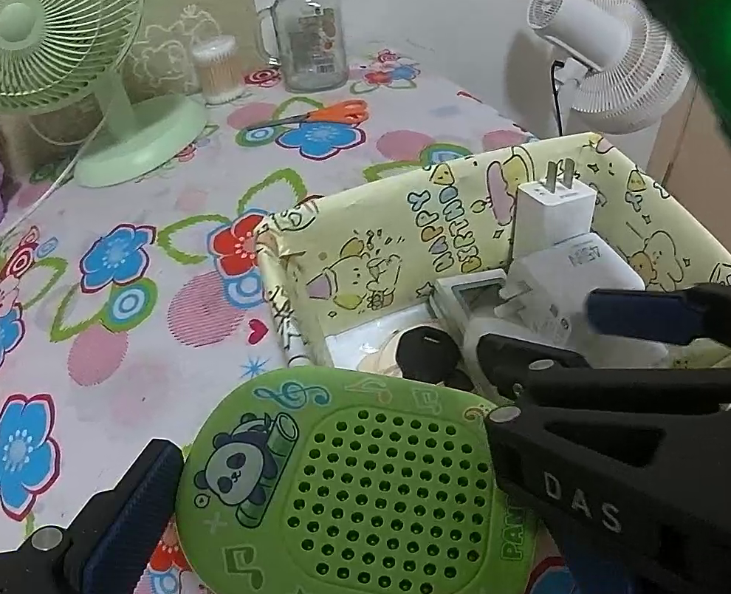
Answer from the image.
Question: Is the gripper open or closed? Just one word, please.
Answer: Open

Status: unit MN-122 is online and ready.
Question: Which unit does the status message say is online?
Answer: The status message says unit MN-122 is online.

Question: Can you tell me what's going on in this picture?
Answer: A black gripper is around a green panda-themed item with a grid of holes, in front of a yellow patterned box of chargers and other items on a flower-patterned table.

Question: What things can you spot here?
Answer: I can see two fans, a glass jar, a small container of thin sticks, orange-handled scissors, a yellow patterned box holding white chargers, a green panda item and a black gripper.

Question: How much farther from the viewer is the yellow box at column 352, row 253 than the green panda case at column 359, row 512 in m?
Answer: about 0.114 metres

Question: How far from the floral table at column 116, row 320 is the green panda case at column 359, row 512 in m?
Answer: about 0.266 metres

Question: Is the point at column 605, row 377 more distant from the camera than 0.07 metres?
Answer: yes

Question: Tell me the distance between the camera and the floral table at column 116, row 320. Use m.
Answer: about 0.292 metres

